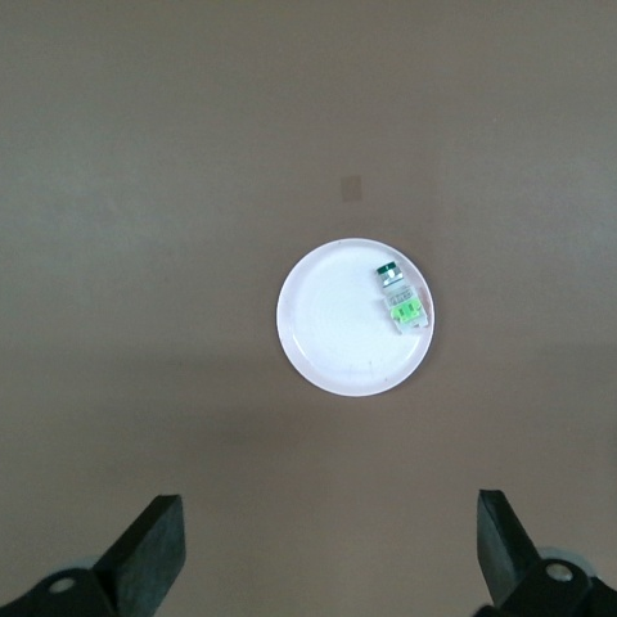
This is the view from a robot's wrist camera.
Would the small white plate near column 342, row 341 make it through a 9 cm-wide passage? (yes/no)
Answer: no
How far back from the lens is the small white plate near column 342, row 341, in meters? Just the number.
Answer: 0.60
